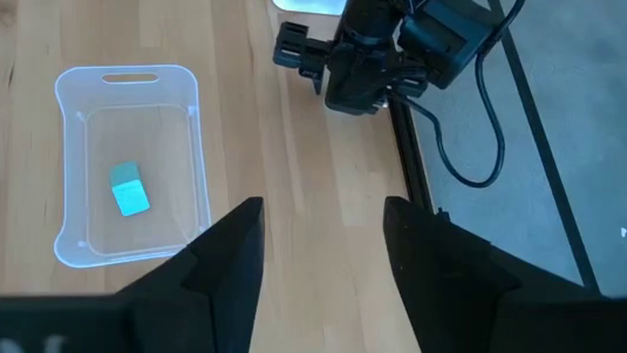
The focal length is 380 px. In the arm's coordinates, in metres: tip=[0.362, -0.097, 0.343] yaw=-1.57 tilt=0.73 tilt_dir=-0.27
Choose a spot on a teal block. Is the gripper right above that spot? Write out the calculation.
Teal block: pixel (131, 197)
Going straight down, the gripper lands at: (220, 269)
Gap right in the picture ≈ -0.103 m
Gap up in the picture ≈ 0.073 m
Picture right, in the arm's axes = (cos(yaw), sin(yaw)) = (cos(-1.57), sin(-1.57)) = (0.001, -1.000)
Picture up, in the arm's axes = (-sin(yaw), cos(yaw)) = (1.000, 0.001)
Move = gap right × picture right + gap up × picture up = -0.103 × (0.001, -1.000) + 0.073 × (1.000, 0.001) = (0.073, 0.103) m
New position = tip + move = (0.362, -0.097) + (0.073, 0.103) = (0.435, 0.006) m
Distance to move = √(0.073² + 0.103²) = 0.126 m
Lined up (within 0.02 m)? 0.126 ≥ 0.02, so no
